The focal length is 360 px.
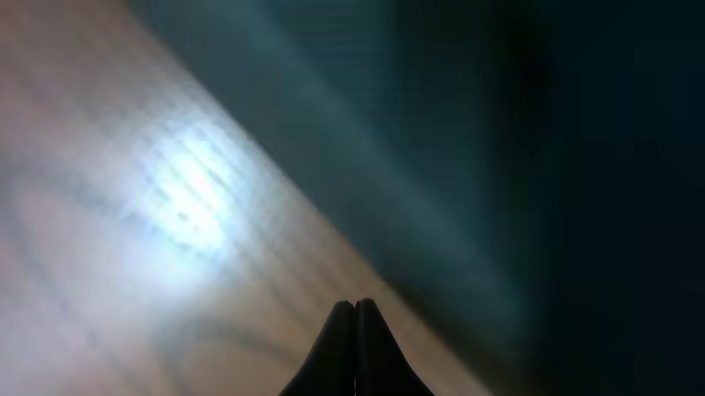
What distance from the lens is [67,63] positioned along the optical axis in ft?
0.43

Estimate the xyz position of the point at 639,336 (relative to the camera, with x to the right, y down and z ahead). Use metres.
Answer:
(0.109, 0.053, 0.133)

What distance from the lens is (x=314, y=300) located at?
146 millimetres

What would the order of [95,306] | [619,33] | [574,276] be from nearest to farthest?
1. [619,33]
2. [574,276]
3. [95,306]

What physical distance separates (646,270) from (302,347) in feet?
0.44

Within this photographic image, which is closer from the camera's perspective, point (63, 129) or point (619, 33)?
point (619, 33)

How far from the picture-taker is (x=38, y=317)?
0.16m

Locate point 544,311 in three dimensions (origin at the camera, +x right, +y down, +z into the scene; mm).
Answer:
(75, 44, 136)

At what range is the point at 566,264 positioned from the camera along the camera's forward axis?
0.13m

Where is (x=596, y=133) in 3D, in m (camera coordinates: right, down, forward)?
(0.082, -0.021, 0.118)

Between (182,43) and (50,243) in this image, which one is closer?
(182,43)

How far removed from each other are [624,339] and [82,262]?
220mm

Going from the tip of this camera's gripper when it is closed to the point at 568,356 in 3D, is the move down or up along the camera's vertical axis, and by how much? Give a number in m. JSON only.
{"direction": "down", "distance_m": 0.028}

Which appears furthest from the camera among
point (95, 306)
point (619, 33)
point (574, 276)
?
point (95, 306)

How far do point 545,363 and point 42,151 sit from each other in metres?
0.22

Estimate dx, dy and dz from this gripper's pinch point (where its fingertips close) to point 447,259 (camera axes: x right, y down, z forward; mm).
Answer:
(38, -11, 41)

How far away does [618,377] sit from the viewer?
0.14 meters

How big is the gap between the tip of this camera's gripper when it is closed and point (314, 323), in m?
0.06

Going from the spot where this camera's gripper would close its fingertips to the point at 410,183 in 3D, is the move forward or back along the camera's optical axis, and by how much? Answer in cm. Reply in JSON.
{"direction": "forward", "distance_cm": 3.5}

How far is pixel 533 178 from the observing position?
0.12 m

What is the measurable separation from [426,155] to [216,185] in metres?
0.08

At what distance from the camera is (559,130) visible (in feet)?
0.39

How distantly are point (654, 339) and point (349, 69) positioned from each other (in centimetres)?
15.1

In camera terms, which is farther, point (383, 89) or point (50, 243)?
point (50, 243)

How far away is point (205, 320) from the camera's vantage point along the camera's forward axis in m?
0.15

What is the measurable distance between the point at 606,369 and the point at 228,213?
16.0cm

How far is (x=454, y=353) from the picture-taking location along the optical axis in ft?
0.47
